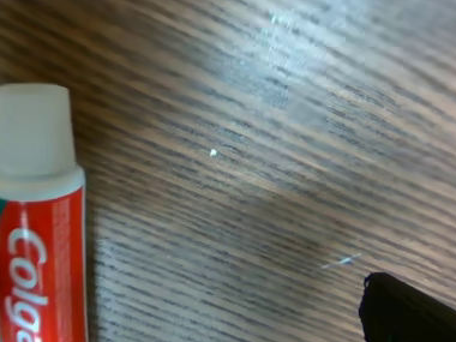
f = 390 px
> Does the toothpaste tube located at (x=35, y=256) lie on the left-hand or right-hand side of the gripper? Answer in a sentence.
Relative to my fingers, the toothpaste tube located at (x=35, y=256) is on my left.
